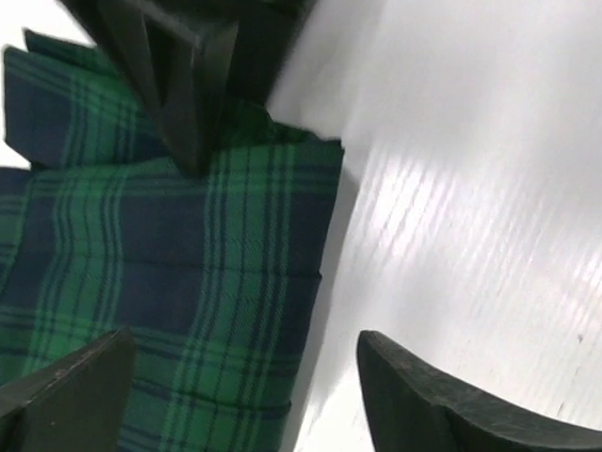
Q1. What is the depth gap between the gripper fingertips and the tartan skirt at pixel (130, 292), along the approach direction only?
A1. Estimated 6cm.

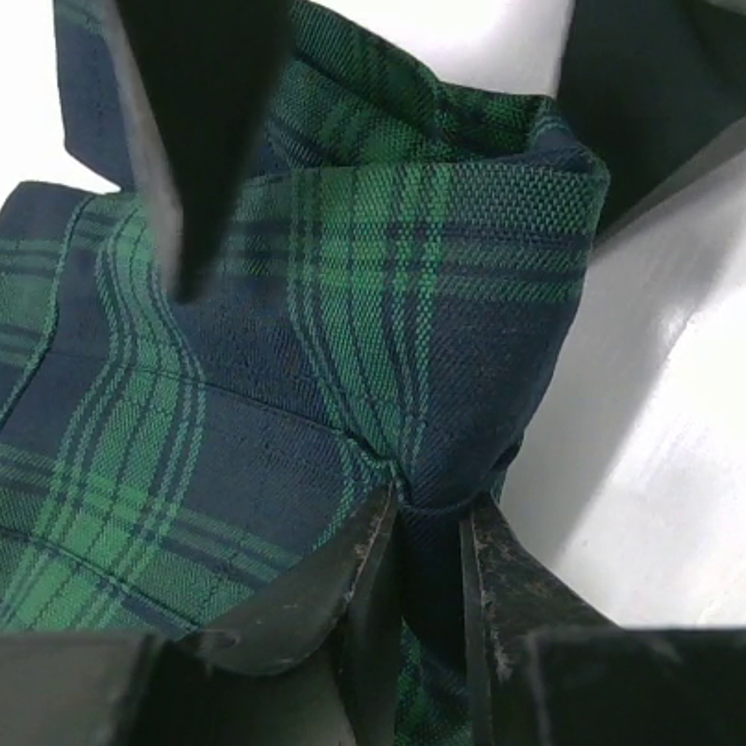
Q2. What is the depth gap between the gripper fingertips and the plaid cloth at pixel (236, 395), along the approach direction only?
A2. Estimated 3cm.

